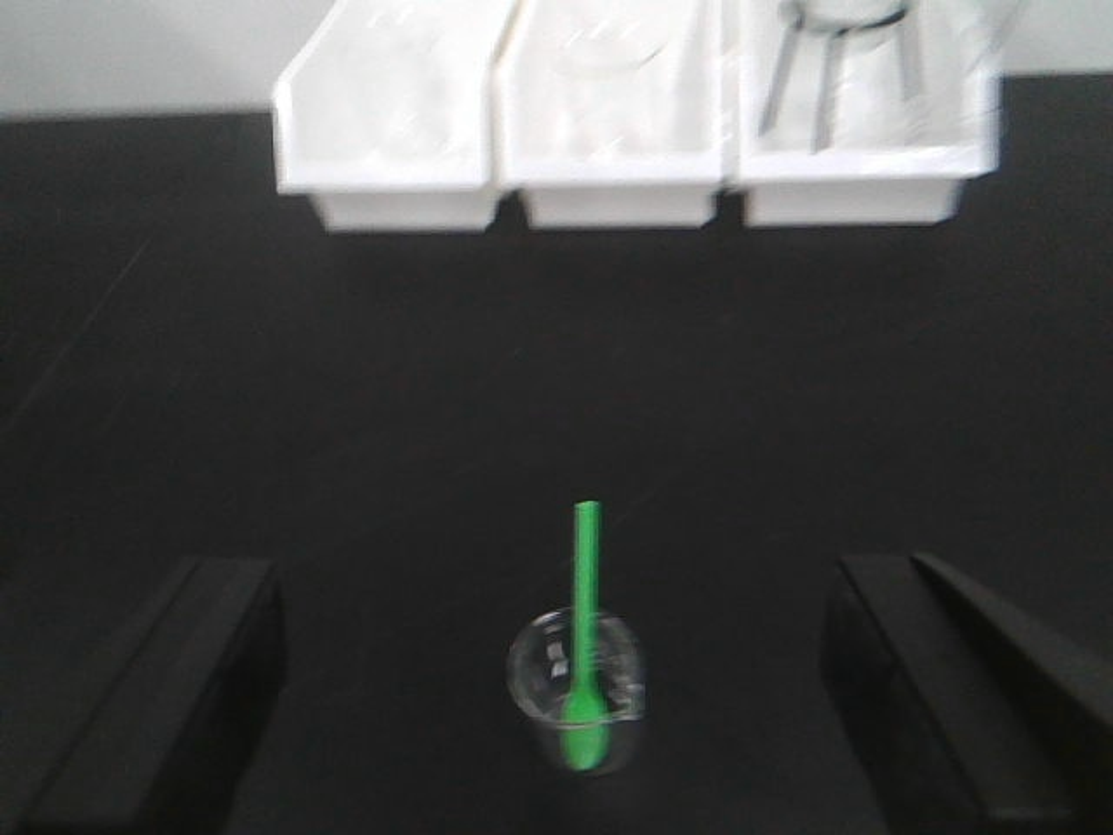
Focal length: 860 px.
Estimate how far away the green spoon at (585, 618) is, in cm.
36.6
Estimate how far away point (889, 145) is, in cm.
60.6
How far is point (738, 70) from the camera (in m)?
0.56
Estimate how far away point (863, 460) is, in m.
0.46
